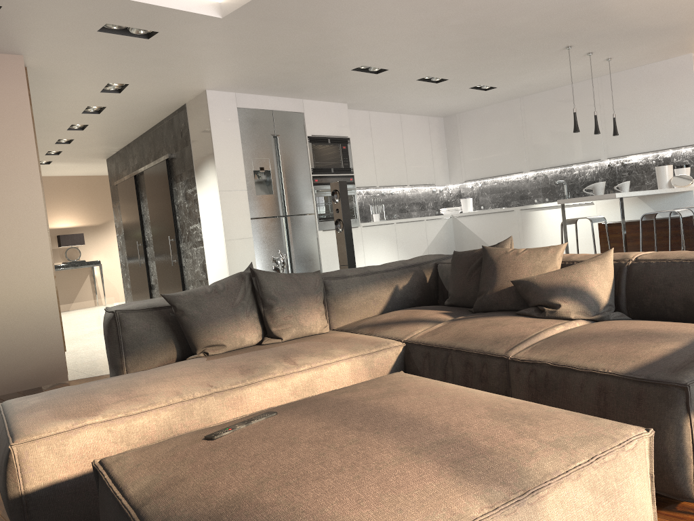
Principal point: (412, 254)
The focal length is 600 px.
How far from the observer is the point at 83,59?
4.74m

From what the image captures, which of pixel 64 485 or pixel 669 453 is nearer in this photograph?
pixel 669 453

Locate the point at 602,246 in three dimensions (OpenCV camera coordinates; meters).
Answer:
(2.33, -0.10, 7.33)

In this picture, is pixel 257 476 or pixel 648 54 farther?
pixel 648 54

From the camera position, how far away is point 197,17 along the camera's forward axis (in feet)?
13.6

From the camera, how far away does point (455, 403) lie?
162cm

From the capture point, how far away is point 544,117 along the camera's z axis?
26.4 feet

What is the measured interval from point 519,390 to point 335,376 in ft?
2.63

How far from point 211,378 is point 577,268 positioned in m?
1.66

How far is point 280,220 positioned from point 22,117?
2685 millimetres

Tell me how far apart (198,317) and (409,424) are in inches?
63.8

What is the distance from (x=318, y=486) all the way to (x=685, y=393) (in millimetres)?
1120

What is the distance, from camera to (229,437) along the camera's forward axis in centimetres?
155

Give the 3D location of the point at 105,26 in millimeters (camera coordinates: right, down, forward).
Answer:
(-2167, -1611, 4208)

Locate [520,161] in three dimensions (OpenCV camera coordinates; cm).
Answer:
(152, -131, 839)

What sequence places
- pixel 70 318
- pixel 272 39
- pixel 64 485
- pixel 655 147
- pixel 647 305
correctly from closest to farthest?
pixel 64 485 → pixel 647 305 → pixel 272 39 → pixel 655 147 → pixel 70 318

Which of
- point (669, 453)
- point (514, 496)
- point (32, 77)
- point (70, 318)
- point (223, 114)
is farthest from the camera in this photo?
point (70, 318)

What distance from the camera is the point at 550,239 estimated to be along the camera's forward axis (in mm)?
7799

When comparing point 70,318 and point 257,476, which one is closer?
point 257,476

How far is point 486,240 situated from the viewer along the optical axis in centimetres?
850

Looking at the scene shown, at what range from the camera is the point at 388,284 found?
11.7 ft

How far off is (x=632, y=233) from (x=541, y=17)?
314 cm

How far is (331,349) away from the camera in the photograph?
2667mm
